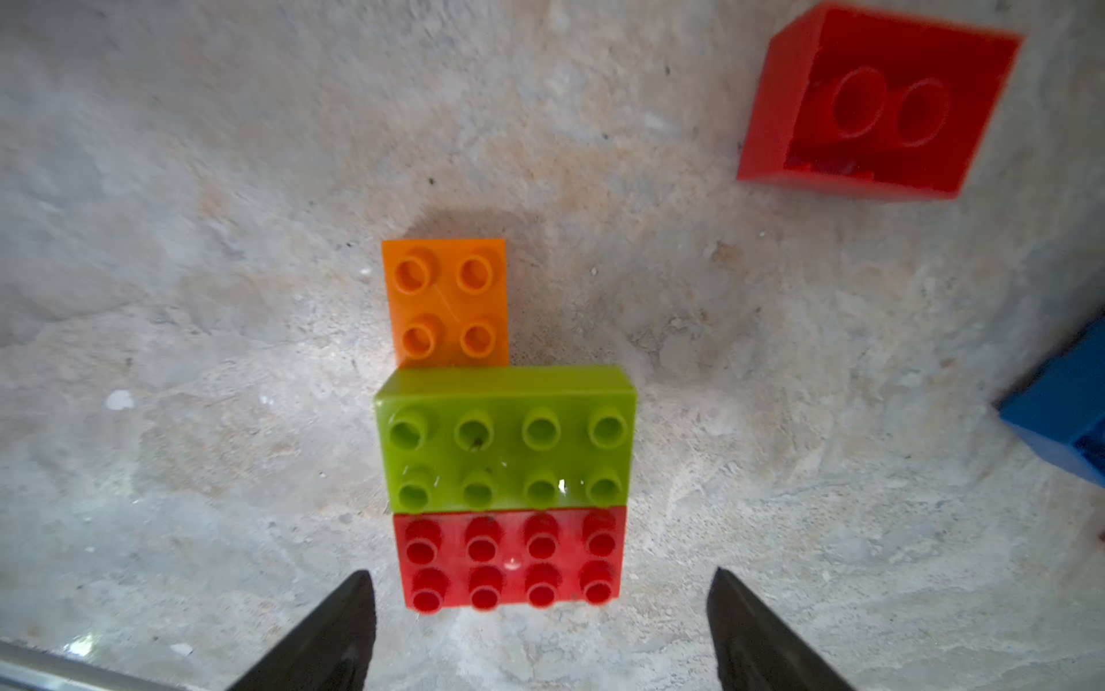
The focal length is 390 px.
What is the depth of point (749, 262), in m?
0.123
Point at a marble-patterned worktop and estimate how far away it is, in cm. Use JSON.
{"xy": [179, 239], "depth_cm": 11.4}
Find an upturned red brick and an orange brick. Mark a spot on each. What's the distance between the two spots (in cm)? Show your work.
Upturned red brick: pixel (873, 102), depth ≈ 9.2 cm
Orange brick: pixel (445, 298), depth ≈ 10.3 cm
Difference across the image ≈ 11.2 cm
Depth difference = 10.3 - 9.2 = 1.1 cm
Distance = √(difference across the image² + depth difference²) = √(11.2² + 1.1²) = 11.3 cm
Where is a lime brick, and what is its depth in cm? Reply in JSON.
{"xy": [505, 443], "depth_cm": 9.8}
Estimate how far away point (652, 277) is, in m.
0.123
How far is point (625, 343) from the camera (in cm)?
13.0
